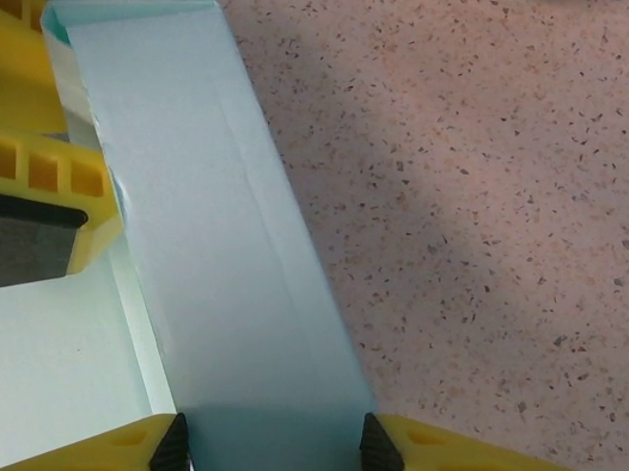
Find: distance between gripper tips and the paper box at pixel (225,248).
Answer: 0.041 metres.
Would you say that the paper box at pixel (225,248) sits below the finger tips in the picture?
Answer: No.
